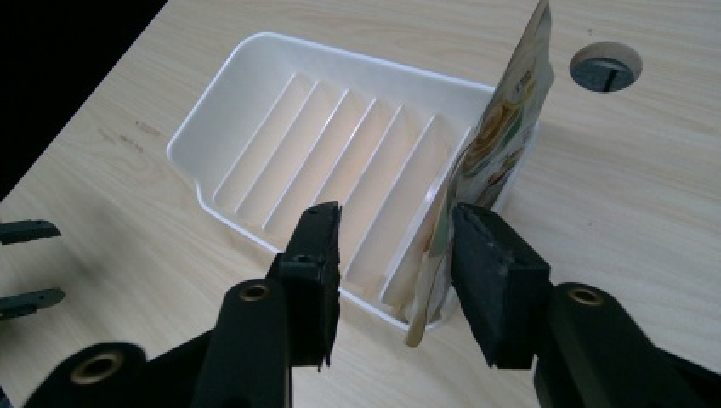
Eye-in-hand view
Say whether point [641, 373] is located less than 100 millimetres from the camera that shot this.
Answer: Yes.
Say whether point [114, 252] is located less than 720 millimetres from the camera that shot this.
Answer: Yes.
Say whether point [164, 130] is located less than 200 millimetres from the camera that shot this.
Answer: No.
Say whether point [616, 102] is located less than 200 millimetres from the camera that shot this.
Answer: No.
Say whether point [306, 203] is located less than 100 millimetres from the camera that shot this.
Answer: No.
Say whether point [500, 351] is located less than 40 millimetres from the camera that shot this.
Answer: No.
